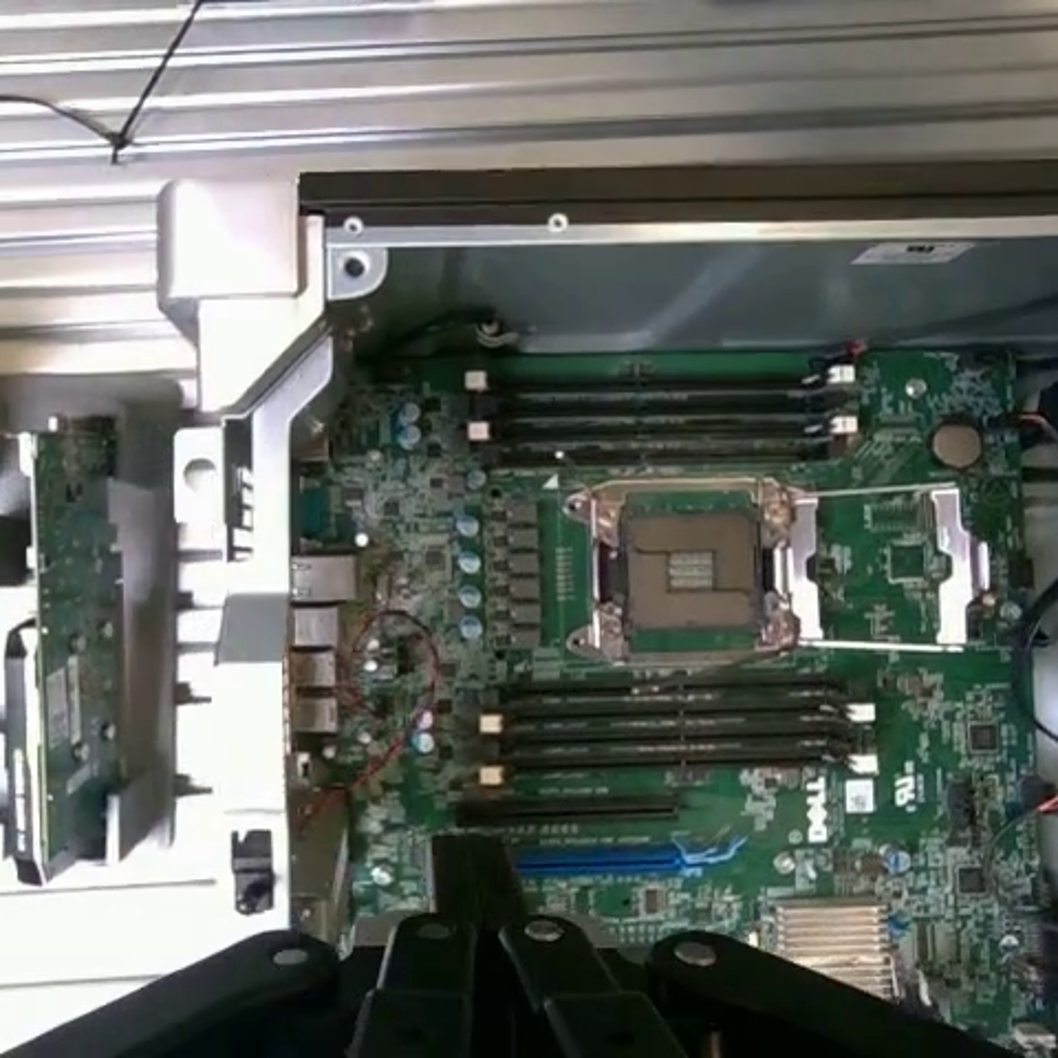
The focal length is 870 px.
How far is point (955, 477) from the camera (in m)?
0.361
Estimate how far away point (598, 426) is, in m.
0.360
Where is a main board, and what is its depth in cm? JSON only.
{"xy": [677, 622], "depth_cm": 35.7}
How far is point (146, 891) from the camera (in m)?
0.372
